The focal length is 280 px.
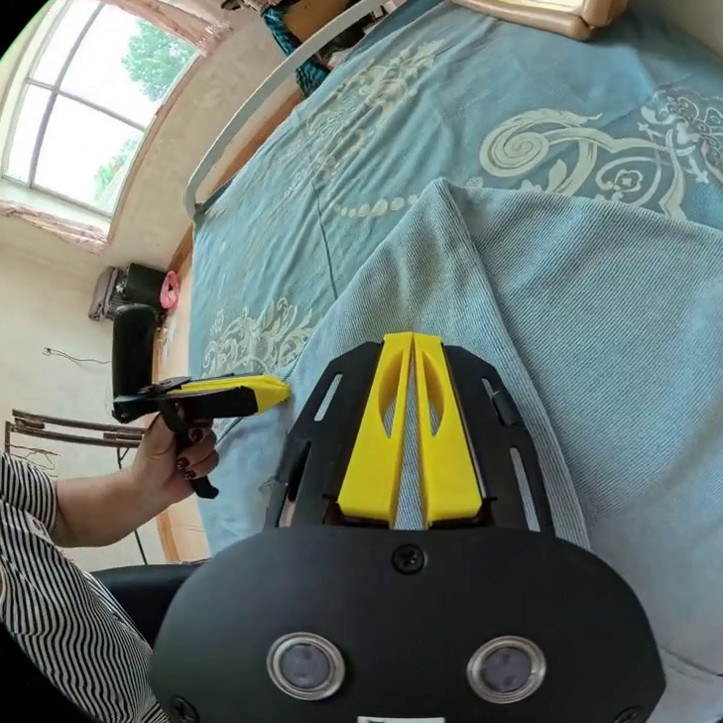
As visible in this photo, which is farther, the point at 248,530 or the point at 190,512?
the point at 190,512

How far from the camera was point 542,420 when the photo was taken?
0.430 feet

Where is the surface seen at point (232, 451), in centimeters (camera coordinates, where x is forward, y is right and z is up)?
(37.3, -18.7, -12.8)

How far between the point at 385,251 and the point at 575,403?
17.4 cm

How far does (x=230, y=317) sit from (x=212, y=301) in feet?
0.359

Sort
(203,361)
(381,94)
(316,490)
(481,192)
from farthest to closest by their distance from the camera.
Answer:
(203,361), (381,94), (481,192), (316,490)

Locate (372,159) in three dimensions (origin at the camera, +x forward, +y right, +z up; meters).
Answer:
(0.272, 0.004, 0.233)

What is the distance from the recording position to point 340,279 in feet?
0.896

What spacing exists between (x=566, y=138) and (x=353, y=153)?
0.826 ft

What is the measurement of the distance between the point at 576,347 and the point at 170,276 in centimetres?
375.4

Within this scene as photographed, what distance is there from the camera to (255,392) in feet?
0.825

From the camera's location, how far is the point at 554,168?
0.470ft

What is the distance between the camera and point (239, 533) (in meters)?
0.346

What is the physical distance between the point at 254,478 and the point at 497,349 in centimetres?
32.3

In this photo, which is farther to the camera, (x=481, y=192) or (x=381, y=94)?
(x=381, y=94)

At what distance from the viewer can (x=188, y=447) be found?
0.867ft

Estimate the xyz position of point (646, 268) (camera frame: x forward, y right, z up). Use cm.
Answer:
(9.6, 15.9, 5.2)

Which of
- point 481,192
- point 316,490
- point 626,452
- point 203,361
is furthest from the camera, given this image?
point 203,361

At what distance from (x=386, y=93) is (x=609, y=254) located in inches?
14.63

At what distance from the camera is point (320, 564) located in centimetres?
4.7

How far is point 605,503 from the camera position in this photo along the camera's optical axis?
0.107 m

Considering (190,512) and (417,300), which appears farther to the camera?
(190,512)

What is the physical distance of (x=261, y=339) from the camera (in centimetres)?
35.6
